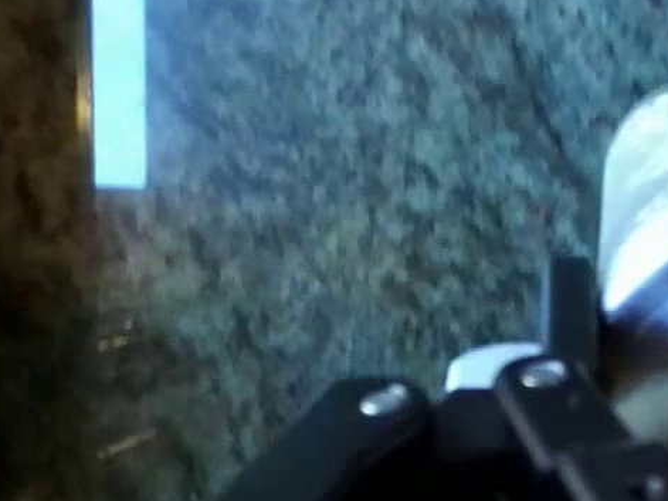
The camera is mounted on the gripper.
Along the camera's viewing axis, the speckled counter near (400, 10) is 0.304 meters out.
From the lens, pixel (251, 156) is about 0.321 meters away.
Seen from the camera, pixel (236, 341) lies at a depth of 0.325 meters.
